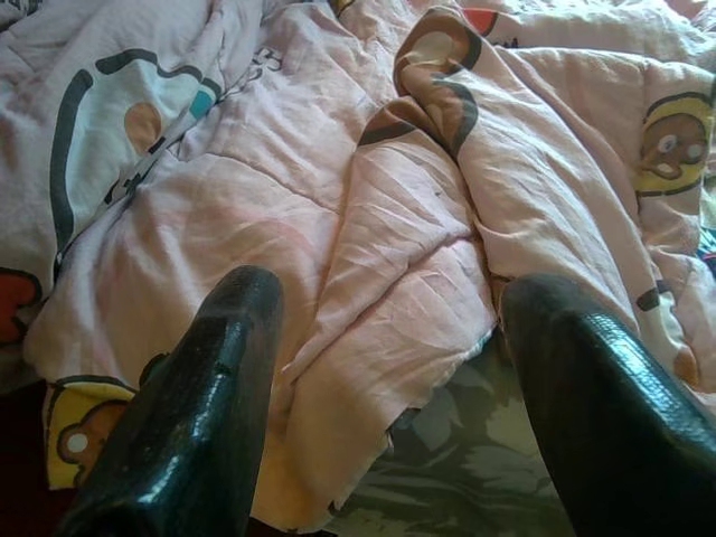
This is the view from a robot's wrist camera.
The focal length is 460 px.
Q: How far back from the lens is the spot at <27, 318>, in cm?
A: 26.9 centimeters from the camera.
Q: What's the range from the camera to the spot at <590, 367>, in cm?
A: 6.6 centimeters or so.
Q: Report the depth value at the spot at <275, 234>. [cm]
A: Roughly 28.3 centimeters.
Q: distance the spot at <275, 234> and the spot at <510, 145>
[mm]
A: Roughly 162 millimeters.
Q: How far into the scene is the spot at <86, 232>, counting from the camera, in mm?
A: I'd say 277 millimeters.
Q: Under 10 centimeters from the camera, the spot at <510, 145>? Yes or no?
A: No
